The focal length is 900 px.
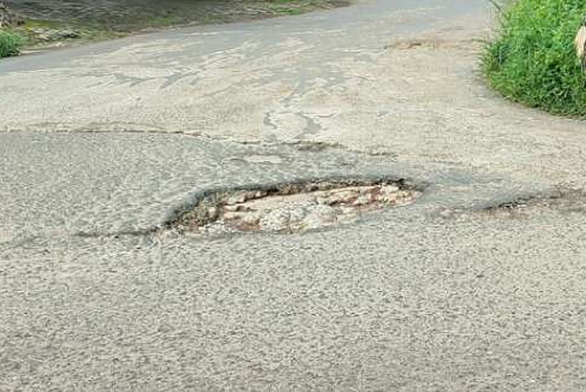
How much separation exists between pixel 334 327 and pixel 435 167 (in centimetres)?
238

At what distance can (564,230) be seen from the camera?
4128 mm

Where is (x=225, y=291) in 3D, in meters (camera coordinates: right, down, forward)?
(-0.26, 0.36, 3.43)

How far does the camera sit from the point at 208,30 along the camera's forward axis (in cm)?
1579

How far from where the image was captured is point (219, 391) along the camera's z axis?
8.64 ft

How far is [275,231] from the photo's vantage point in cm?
417

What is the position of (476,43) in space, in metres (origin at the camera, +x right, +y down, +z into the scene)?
(2.45, -2.03, 11.88)

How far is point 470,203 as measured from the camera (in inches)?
179

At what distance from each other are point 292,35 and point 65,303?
11157mm

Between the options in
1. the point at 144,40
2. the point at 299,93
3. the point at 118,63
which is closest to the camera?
the point at 299,93

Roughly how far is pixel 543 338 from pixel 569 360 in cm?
17

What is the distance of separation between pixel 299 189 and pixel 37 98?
4180 mm

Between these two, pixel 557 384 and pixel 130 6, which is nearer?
pixel 557 384

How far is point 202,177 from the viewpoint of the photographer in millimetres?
5072

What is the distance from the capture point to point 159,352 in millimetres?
2906

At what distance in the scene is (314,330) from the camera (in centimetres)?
306

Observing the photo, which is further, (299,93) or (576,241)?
(299,93)

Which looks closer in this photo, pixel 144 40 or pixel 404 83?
pixel 404 83

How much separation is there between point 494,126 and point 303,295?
3.62 m

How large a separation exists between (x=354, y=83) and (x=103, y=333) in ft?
19.7

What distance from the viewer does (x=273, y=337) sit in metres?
3.01

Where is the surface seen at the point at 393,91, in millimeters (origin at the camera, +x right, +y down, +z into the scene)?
(924, -957, 8217)

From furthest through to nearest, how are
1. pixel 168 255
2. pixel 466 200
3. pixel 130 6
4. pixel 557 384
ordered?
1. pixel 130 6
2. pixel 466 200
3. pixel 168 255
4. pixel 557 384
